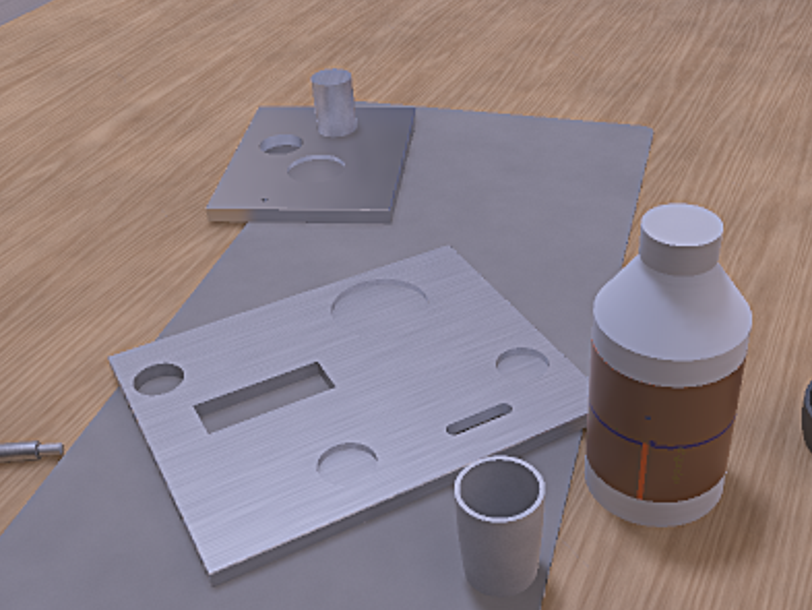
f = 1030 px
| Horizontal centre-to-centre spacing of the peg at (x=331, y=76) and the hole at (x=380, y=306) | 213 millimetres |
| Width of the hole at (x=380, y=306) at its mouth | 52 millimetres |
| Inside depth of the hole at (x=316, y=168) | 3 millimetres |
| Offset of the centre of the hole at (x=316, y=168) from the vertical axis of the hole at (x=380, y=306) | 160 millimetres |
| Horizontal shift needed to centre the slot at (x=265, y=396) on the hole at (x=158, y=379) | 56 millimetres |
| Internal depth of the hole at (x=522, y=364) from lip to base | 4 millimetres |
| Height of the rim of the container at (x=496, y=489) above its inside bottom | 39 millimetres |
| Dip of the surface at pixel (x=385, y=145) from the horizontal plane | 0° |
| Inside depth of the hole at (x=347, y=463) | 4 millimetres |
